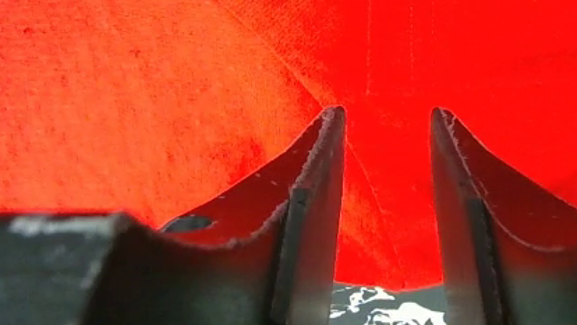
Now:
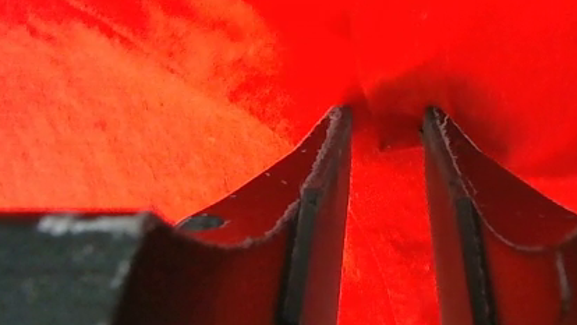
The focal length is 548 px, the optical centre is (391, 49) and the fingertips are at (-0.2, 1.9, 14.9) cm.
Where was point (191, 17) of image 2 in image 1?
out of view
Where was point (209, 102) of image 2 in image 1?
[234, 31]
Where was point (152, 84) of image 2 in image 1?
[185, 13]
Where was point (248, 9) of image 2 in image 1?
out of view
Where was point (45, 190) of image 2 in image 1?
[78, 113]
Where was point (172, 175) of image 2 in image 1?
[194, 100]
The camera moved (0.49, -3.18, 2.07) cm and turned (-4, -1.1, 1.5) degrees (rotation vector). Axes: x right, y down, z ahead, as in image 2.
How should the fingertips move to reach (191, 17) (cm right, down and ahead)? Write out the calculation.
Match in image 1: out of view, so can't triangulate
Depth by eye ≈ 14.2 cm
Right of the camera = (x − centre x) × depth / focal length = (191 − 391) × 14.2 / 548 = -5.2 cm
Down from the camera = (y − centre y) × depth / focal length = (17 − 49) × 14.2 / 548 = -0.8 cm
Offset = (right, down, depth) − fingertips = (-5.2, -0.8, 14.2) − (-0.2, 1.9, 14.9) = (-5.0, -2.7, -0.7) cm
Is that point where the fingertips would close? no
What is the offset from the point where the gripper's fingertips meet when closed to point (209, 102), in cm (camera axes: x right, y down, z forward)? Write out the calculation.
Match in image 1: (234, 31)
Lens distortion: small
With the camera's turn undone = (234, 31) rotated by (4, 1.1, -1.5) degrees = (244, -3)
Parallax in y = -3 − 102 = -105 px
Pixels from centre = -3 − 49 = -52 px
Depth = (focal length × move down − pixels from centre × move ahead) / parallax = (548 × (-3.18) − (-52) × 2.07) / (-105) = (-1742.64 − (-107.64)) / (-105) = -1635 / (-105) = 15.6 cm
Right of the camera = (x − centre x) × depth / focal length = (209 − 391) × 15.6 / 548 = -5.2 cm
Down from the camera = (y − centre y) × depth / focal length = (102 − 49) × 15.6 / 548 = 1.5 cm
Offset = (right, down, depth) − fingertips = (-5.2, 1.5, 15.6) − (-0.2, 1.9, 14.9) = (-5.0, -0.4, 0.7) cm
Is that point where the fingertips would close? maybe
